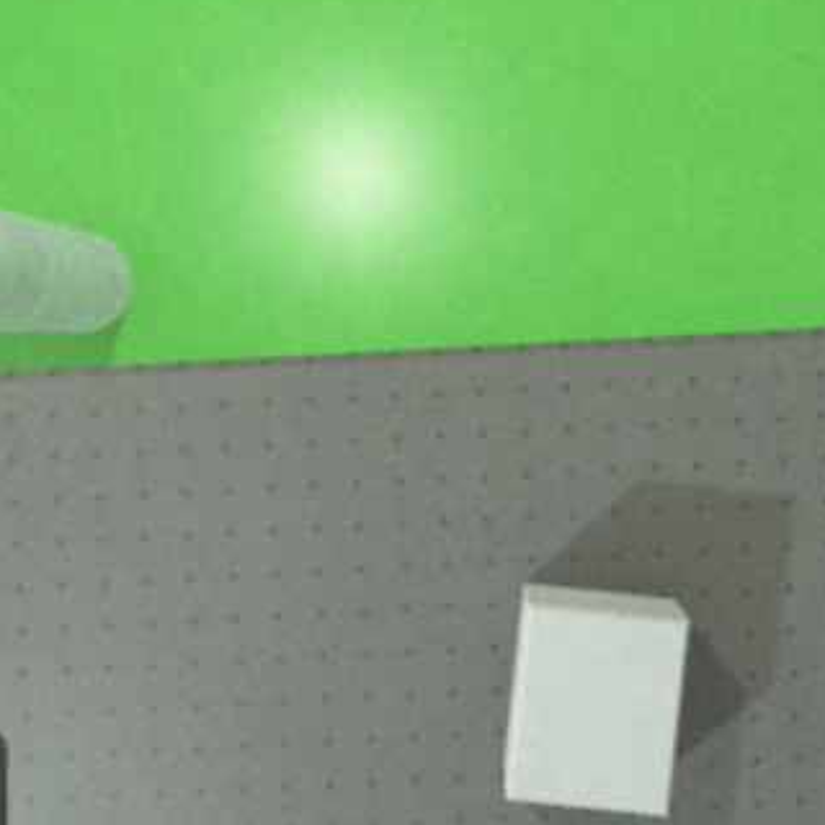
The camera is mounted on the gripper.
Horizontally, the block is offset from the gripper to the right.
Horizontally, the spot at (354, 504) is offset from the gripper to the left.
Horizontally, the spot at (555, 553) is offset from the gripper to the right.
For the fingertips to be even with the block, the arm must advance 8.0cm.
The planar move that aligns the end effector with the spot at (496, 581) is 0.5cm right and 0.3cm up.
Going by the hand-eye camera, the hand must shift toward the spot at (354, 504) up.
